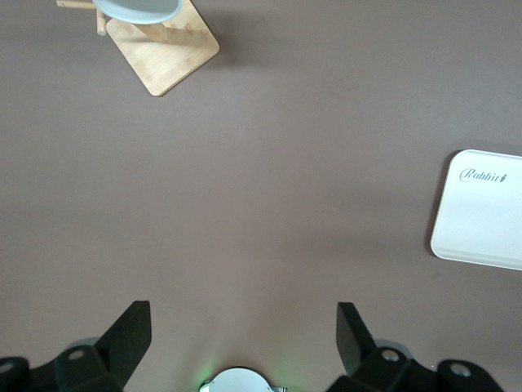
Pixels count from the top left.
Query: Determine the axial distance between the fingertips and the white cup at 158,14.
Options: 53 centimeters | 11 centimeters | 24 centimeters | 5 centimeters
Result: 24 centimeters
Query: To aim at the white cup at 158,14, where should the TCP go, across and up or down?
Options: right: 12 centimeters, up: 27 centimeters | left: 12 centimeters, up: 27 centimeters | left: 12 centimeters, down: 27 centimeters | right: 12 centimeters, down: 27 centimeters
Result: left: 12 centimeters, up: 27 centimeters
